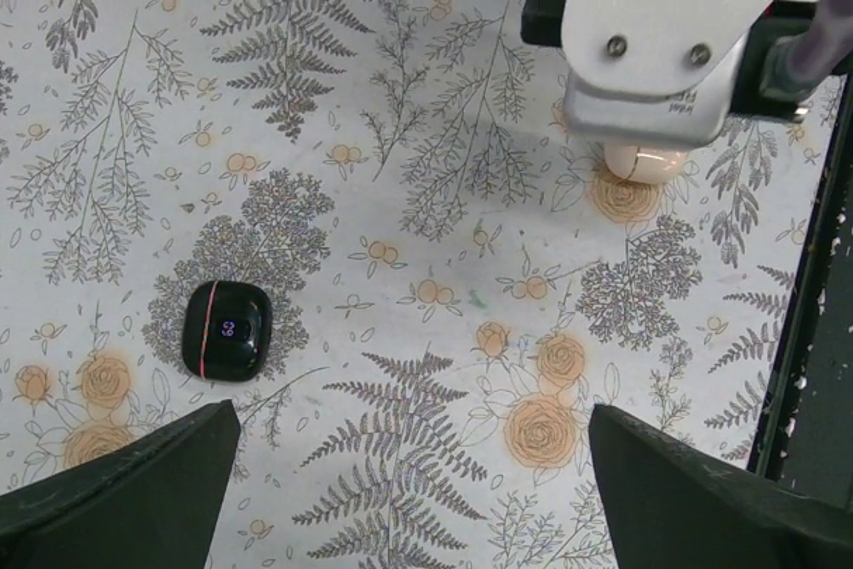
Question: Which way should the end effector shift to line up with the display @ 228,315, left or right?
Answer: Left

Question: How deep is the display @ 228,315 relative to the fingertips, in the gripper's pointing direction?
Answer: Approx. 0.129 m

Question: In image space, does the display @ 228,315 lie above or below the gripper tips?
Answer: Above

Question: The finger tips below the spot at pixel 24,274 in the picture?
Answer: Yes

